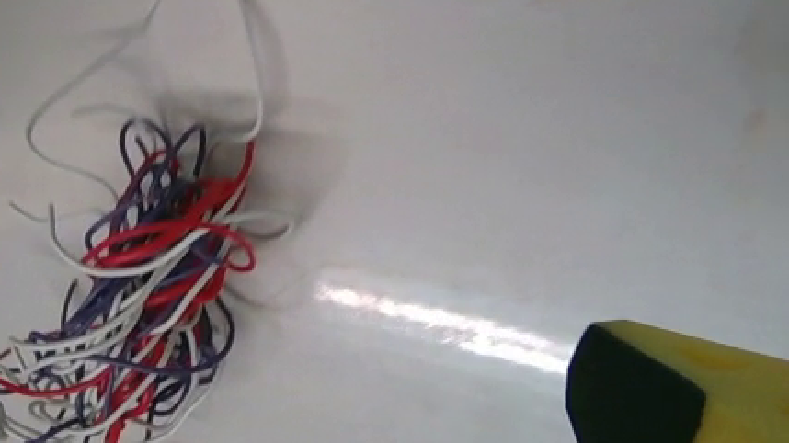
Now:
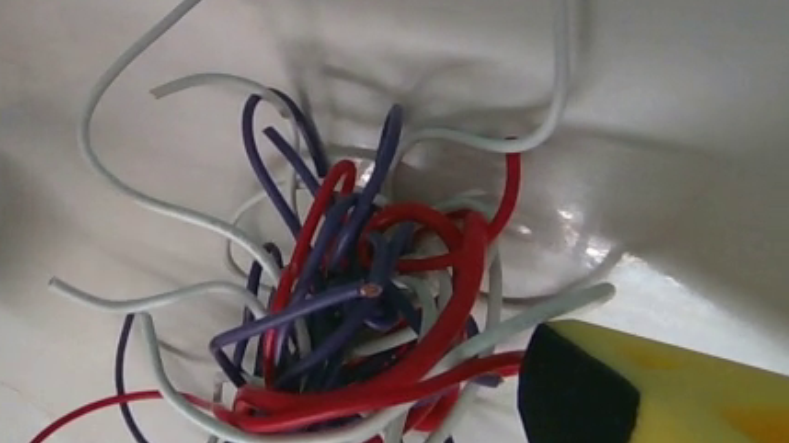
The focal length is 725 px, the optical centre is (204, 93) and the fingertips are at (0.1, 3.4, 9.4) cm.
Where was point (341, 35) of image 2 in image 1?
[174, 86]
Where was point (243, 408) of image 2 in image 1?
[99, 256]
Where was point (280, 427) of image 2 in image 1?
[116, 264]
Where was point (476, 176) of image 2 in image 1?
[237, 156]
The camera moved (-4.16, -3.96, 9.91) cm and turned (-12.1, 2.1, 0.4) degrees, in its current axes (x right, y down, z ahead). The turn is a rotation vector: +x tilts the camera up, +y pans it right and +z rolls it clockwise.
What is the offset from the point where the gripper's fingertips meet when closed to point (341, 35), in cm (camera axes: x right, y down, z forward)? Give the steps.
In image 1: (174, 86)
Lens distortion: small
Corrected for the turn = (174, 86) rotated by (12.1, -2.1, -0.4) degrees = (146, -70)
Parallax in x = 146 − 341 = -195 px
Pixels from centre = 146 − 204 = -58 px
Depth = (focal length × move right − pixels from centre × move ahead) ÷ parallax = (725 × (-4.16) − (-58) × 9.91) ÷ (-195) = (-3016 − (-574.78)) ÷ (-195) = -2441.22 ÷ (-195) = 12.5 cm
Right of the camera = (x − centre x) × depth ÷ focal length = (341 − 204) × 12.5 ÷ 725 = 2.4 cm
Down from the camera = (y − centre y) × depth ÷ focal length = (35 − 93) × 12.5 ÷ 725 = -1.0 cm
Offset = (right, down, depth) − fingertips = (2.4, -1.0, 12.5) − (0.1, 3.4, 9.4) = (2.3, -4.4, 3.1) cm
Between the fingers? no
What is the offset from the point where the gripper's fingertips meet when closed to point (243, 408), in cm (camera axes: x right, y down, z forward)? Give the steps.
In image 1: (99, 256)
Lens distortion: small
Corrected for the turn = (99, 256) rotated by (12.1, -2.1, -0.4) degrees = (75, 101)
Parallax in y = 101 − 408 = -307 px
Pixels from centre = 101 − 93 = 8 px
Depth = (focal length × move down − pixels from centre × move ahead) ÷ parallax = (725 × (-3.96) − 8 × 9.91) ÷ (-307) = (-2871 − 79.28) ÷ (-307) = -2950.28 ÷ (-307) = 9.6 cm
Right of the camera = (x − centre x) × depth ÷ focal length = (243 − 204) × 9.6 ÷ 725 = 0.5 cm
Down from the camera = (y − centre y) × depth ÷ focal length = (408 − 93) × 9.6 ÷ 725 = 4.2 cm
Offset = (right, down, depth) − fingertips = (0.5, 4.2, 9.6) − (0.1, 3.4, 9.4) = (0.4, 0.8, 0.2) cm
Between the fingers? yes
